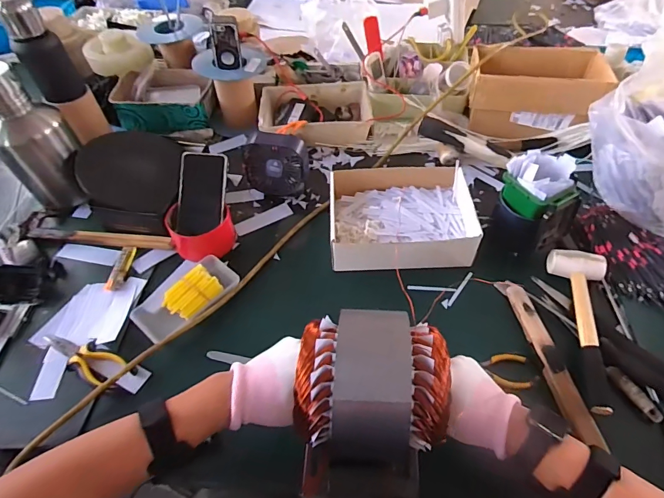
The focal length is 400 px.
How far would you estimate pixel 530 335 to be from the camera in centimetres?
57.9

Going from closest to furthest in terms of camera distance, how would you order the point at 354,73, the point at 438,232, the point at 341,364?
1. the point at 341,364
2. the point at 438,232
3. the point at 354,73

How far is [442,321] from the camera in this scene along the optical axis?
62.2 centimetres

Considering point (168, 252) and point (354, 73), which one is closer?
point (168, 252)

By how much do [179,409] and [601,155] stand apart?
78.0 cm

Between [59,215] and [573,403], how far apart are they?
0.95 m

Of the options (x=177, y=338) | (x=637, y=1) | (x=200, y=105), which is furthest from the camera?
(x=637, y=1)

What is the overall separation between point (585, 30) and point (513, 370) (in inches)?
49.14

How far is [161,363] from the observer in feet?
1.95

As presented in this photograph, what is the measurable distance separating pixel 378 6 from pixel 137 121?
0.72 meters

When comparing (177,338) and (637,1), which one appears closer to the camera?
(177,338)

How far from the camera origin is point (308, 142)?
0.89 m

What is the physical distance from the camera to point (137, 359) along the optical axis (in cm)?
57.6

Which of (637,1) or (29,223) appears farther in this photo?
(637,1)

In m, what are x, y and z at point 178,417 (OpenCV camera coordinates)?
(-0.145, 0.160, 0.386)

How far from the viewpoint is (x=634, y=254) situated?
2.131 feet

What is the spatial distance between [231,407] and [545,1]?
5.512 feet

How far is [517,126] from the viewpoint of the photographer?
86.4cm

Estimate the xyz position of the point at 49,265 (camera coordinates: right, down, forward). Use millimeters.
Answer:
(-482, 29, 713)

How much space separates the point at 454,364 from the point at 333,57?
929 millimetres

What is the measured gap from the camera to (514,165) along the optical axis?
0.63 m

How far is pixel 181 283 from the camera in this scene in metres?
0.66

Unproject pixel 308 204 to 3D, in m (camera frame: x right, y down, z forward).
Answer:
(-0.045, -0.090, 0.799)
